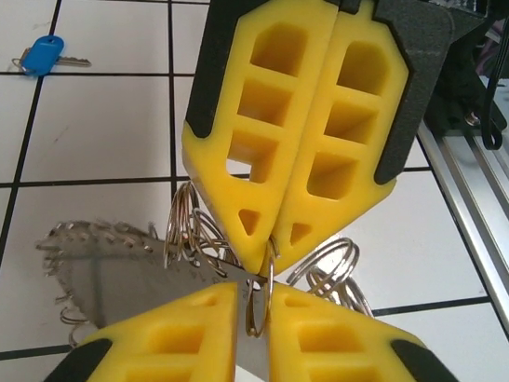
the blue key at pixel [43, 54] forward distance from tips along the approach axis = 0.230m
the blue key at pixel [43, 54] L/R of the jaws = left
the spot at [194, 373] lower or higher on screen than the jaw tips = lower
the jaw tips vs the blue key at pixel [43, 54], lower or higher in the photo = lower
